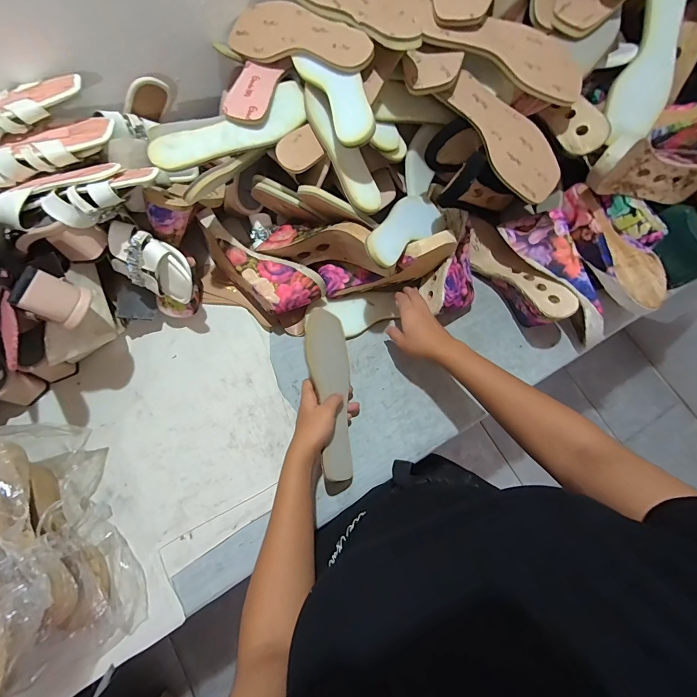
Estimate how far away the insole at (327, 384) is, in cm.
53.2
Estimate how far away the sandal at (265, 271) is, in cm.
58.8
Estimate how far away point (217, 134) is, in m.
0.499
